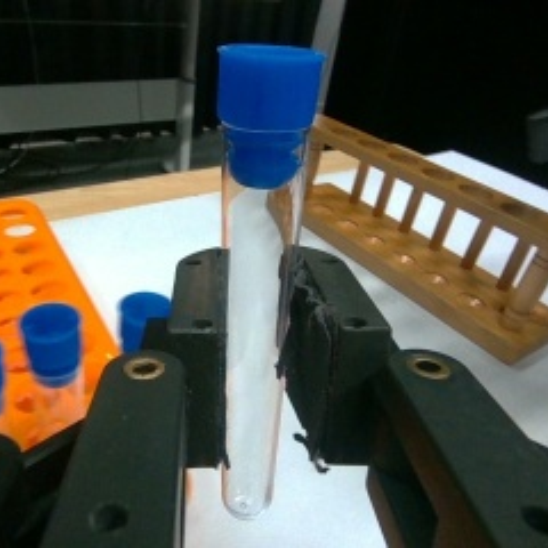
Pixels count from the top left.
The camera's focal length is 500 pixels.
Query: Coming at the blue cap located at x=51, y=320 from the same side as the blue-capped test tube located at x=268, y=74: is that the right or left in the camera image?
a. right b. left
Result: a
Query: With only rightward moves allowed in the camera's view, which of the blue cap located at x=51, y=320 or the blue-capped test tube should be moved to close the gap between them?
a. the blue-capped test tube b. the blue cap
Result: b
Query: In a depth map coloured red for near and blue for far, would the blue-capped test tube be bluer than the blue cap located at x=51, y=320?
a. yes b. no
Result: b
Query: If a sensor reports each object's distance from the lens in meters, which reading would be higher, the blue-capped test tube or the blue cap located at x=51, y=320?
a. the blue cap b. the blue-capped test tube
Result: a
